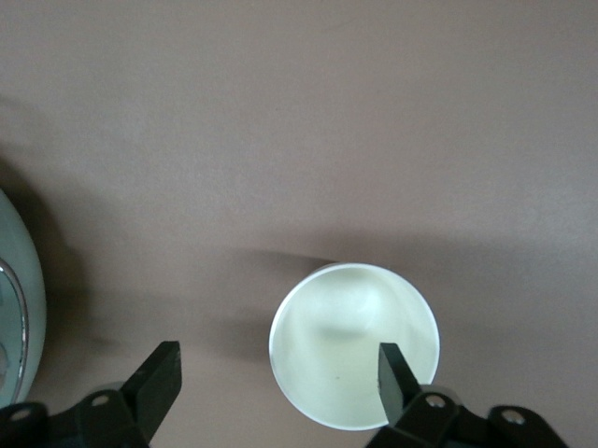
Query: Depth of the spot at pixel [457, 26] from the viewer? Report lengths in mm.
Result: The depth is 238 millimetres.
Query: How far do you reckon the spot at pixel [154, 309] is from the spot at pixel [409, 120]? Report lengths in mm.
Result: I'd say 216 millimetres.
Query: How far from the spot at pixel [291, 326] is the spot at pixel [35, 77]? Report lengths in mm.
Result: 241 millimetres or so.
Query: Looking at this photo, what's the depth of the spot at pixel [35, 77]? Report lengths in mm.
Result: About 246 millimetres from the camera.
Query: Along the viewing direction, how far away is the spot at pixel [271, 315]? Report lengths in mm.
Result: It's about 248 millimetres away.
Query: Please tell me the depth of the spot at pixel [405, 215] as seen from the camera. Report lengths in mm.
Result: I'd estimate 243 millimetres.
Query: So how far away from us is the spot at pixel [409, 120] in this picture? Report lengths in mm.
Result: Depth: 240 millimetres.
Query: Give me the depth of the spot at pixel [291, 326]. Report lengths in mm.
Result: Roughly 224 millimetres from the viewpoint.
